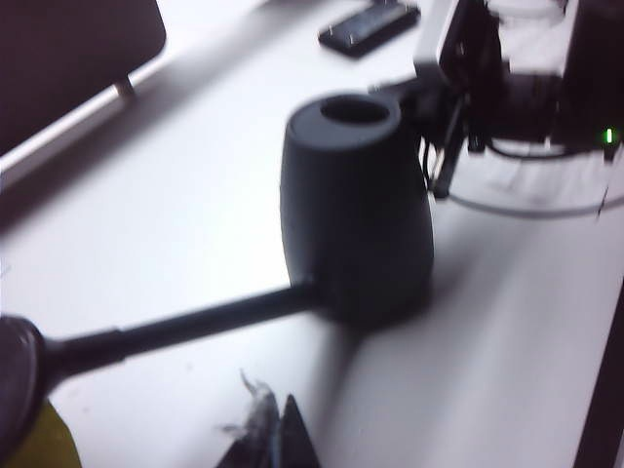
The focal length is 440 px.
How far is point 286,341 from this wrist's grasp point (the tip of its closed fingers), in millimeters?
308

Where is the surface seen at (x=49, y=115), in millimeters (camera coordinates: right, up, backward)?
(-355, 157, -583)

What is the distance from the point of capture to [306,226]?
1.078ft

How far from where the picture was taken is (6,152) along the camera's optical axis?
555 millimetres

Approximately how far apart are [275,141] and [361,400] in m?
0.352

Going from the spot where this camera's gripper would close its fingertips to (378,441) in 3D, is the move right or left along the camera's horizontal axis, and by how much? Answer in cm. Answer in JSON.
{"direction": "right", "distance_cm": 5.4}

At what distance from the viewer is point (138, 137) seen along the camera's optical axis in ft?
1.996

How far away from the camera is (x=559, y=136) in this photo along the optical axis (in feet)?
1.069

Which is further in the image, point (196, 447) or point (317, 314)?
point (317, 314)

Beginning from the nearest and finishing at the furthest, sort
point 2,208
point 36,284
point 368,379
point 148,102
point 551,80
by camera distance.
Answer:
1. point 551,80
2. point 368,379
3. point 36,284
4. point 2,208
5. point 148,102

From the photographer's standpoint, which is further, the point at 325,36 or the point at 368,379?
the point at 325,36

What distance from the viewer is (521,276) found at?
1.380 feet

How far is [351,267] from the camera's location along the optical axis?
0.343 metres

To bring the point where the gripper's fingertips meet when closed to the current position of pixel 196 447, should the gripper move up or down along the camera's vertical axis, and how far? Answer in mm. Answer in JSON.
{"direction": "down", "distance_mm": 127}

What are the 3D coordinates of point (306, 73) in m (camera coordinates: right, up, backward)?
(-0.021, 0.248, -0.681)

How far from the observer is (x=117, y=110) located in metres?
0.654

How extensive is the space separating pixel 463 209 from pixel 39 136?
1.908 ft

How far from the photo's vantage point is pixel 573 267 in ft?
1.386

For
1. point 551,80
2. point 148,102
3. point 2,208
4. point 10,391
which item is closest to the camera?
point 10,391

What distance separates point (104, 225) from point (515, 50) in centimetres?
62.7

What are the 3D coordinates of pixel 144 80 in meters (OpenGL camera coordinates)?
(-0.277, 0.245, -0.704)

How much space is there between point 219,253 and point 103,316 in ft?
0.407

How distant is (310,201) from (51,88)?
45.5 cm

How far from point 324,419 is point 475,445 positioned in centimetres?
11.4

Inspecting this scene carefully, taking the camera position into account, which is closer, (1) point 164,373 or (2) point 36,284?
(1) point 164,373

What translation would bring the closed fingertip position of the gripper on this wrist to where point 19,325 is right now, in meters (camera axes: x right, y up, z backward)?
(-0.140, -0.007, -0.126)

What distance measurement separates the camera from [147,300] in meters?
0.436
